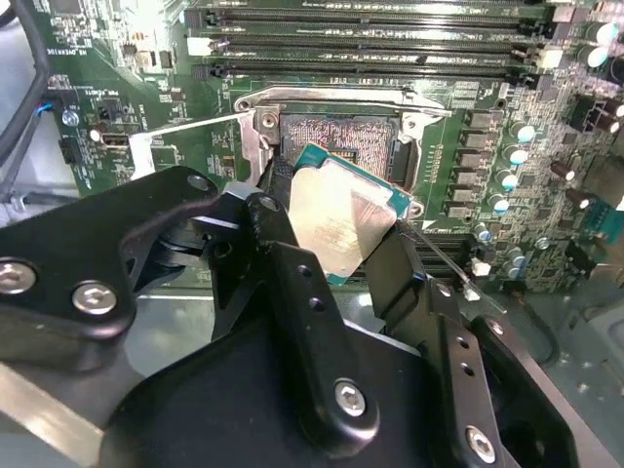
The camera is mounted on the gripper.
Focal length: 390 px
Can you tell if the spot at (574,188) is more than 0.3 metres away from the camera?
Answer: No
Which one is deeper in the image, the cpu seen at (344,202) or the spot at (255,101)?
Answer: The spot at (255,101)
